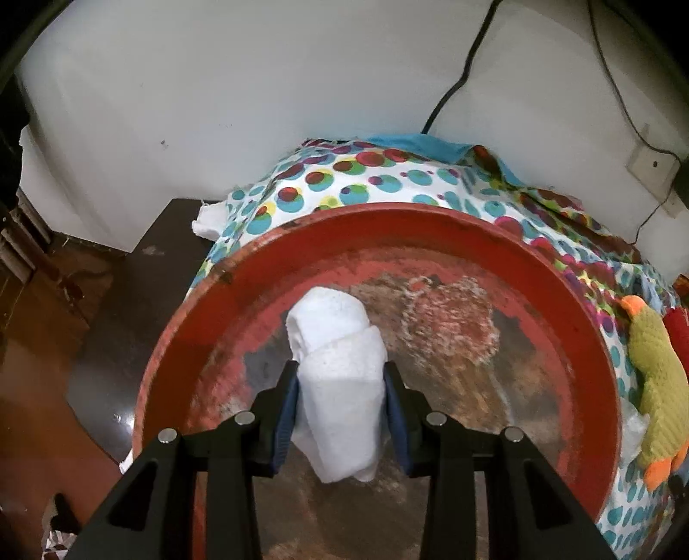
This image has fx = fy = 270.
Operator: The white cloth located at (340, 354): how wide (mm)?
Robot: 34 mm
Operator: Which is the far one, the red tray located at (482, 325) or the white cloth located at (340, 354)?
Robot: The red tray
